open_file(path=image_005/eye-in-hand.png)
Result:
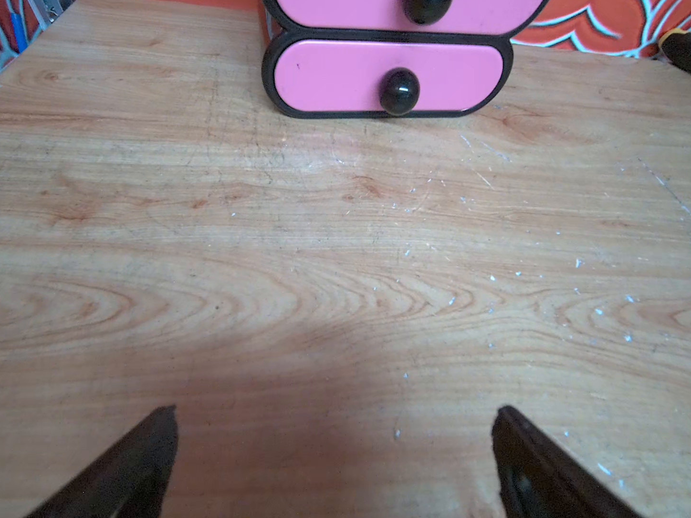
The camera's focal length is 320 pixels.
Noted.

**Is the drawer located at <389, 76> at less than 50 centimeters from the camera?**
yes

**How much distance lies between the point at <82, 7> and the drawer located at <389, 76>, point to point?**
Looks like 34.6 centimeters.

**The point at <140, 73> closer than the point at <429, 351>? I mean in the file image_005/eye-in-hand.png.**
no

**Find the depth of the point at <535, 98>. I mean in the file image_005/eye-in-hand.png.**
It's roughly 32.6 centimeters from the lens.

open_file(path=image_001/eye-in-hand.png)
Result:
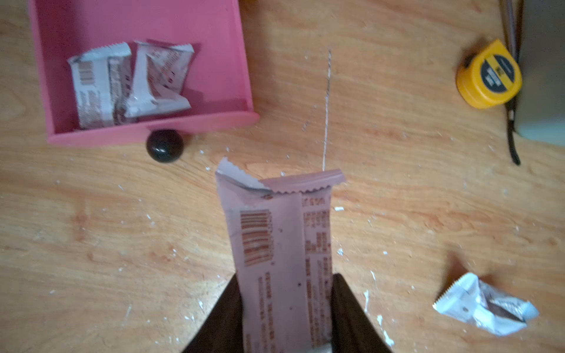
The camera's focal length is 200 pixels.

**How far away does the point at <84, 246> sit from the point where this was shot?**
Depth: 19.7 centimeters.

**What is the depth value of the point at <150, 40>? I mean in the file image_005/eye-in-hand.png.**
Looks like 29.1 centimeters.

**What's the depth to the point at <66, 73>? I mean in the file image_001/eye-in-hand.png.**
It's 19.2 centimeters away.

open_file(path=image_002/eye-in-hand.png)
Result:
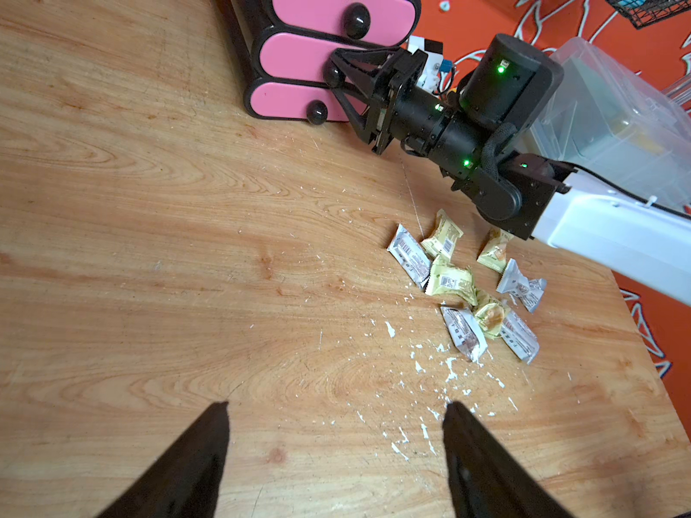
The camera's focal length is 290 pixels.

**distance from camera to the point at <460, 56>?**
The camera is 55.7 centimeters from the point at <460, 56>.

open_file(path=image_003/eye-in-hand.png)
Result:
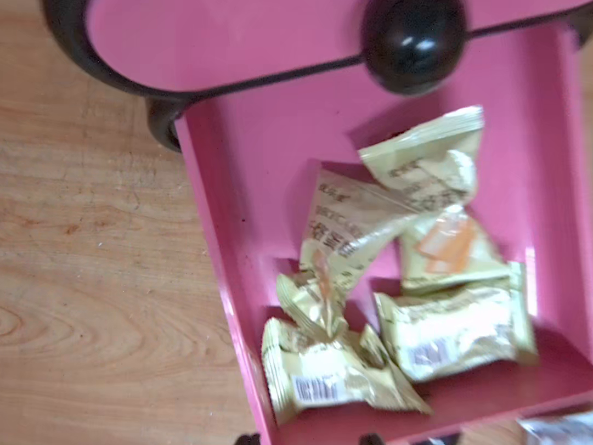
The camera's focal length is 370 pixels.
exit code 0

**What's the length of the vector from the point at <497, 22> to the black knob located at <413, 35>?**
Best guess: 5.5 centimeters.

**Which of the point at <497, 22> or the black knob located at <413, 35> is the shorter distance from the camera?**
I'd say the black knob located at <413, 35>.

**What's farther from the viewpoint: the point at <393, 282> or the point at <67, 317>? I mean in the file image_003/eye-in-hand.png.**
The point at <67, 317>, by depth.

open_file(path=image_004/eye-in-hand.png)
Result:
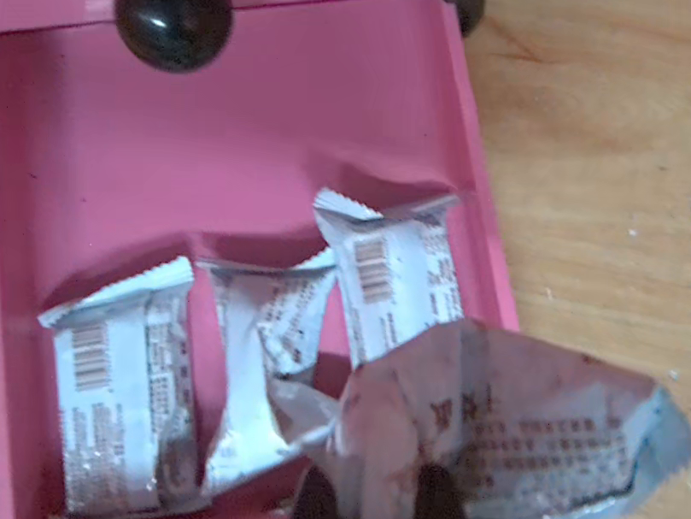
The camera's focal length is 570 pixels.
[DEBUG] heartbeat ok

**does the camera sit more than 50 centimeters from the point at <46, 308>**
no

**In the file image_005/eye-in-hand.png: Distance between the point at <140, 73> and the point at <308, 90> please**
They're about 15.8 centimeters apart.

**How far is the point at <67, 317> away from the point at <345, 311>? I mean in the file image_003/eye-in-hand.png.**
My estimate is 19.2 centimeters.

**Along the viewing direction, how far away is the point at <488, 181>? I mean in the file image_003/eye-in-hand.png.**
Around 19.2 centimeters.

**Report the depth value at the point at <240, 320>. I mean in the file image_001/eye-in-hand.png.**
The camera is 7.2 centimeters from the point at <240, 320>.

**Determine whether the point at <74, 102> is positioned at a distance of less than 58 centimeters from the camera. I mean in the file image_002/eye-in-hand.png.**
yes

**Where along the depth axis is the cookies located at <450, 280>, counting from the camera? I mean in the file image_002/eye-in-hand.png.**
It's 40.0 centimeters away.

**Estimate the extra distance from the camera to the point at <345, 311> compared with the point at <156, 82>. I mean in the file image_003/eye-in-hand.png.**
About 6.7 centimeters.

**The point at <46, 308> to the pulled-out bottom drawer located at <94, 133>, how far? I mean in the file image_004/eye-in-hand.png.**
approx 6.8 centimeters

